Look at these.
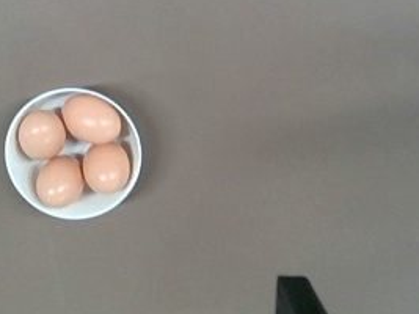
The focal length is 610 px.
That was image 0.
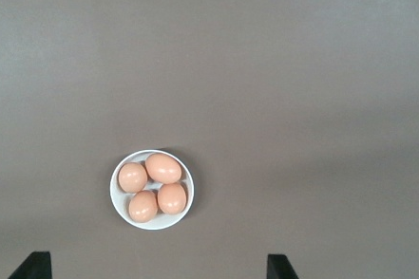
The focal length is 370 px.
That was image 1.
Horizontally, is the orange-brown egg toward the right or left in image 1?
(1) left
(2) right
(1) left
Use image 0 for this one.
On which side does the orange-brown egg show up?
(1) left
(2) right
(1) left
